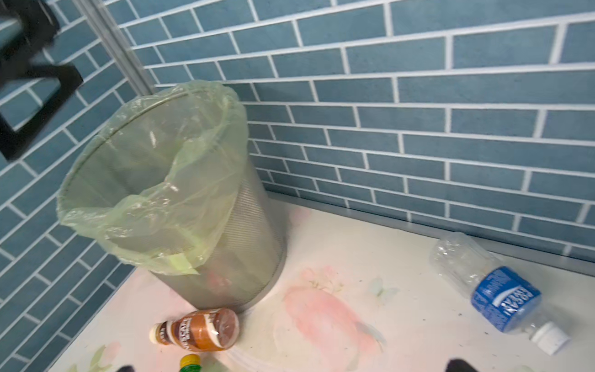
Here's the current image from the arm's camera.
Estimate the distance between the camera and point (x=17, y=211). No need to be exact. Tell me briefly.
Looks like 55 centimeters.
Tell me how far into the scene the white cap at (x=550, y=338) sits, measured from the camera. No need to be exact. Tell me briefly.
34 centimeters.
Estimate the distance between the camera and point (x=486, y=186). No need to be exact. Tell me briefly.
Approximately 45 centimeters.
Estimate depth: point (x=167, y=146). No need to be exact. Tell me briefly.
Approximately 55 centimeters.
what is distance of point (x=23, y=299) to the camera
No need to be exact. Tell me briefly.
Roughly 57 centimeters from the viewpoint.
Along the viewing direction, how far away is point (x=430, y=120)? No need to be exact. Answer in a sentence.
Point (x=430, y=120) sits about 42 centimeters away.
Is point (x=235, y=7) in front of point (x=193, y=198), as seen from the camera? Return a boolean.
false
